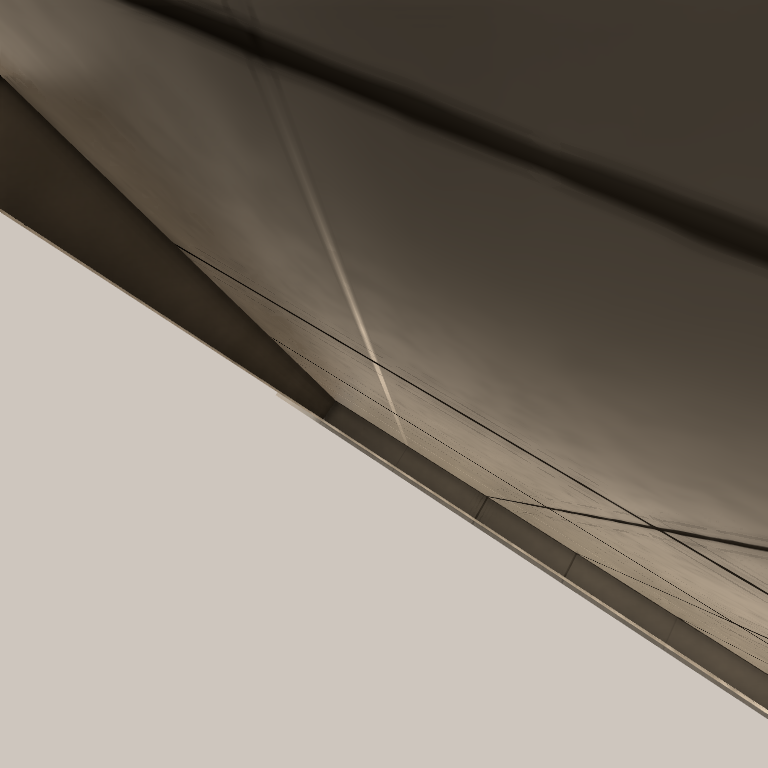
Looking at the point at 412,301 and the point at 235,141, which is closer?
the point at 235,141

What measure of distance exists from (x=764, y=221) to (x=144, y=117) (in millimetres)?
258

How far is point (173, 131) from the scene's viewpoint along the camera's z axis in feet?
0.627

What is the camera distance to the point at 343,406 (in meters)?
1.322

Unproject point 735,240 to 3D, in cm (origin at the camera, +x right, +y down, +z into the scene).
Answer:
(7.6, -3.1, 8.1)

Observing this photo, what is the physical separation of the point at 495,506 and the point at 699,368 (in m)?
1.164

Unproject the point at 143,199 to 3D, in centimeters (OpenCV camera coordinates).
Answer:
(-22.7, -17.4, 35.4)

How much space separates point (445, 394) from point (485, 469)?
0.353 meters

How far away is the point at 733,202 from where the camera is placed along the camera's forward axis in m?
0.075

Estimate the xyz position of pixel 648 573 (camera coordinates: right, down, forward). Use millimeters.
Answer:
(437, 313, 621)

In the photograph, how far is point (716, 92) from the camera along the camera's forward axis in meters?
0.062

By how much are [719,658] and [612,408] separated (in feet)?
4.567

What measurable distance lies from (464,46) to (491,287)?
8.3 centimetres

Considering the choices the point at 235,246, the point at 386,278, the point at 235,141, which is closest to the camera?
the point at 235,141

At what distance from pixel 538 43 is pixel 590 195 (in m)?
0.035

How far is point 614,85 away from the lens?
0.069 meters

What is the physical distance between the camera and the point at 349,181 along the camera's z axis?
0.467ft

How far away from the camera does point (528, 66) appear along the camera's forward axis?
0.245 feet

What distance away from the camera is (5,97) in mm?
280

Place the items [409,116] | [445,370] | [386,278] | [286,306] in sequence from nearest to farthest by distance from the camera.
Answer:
[409,116], [386,278], [445,370], [286,306]

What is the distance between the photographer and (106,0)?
131 millimetres

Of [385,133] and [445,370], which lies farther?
[445,370]

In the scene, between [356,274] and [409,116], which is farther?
[356,274]
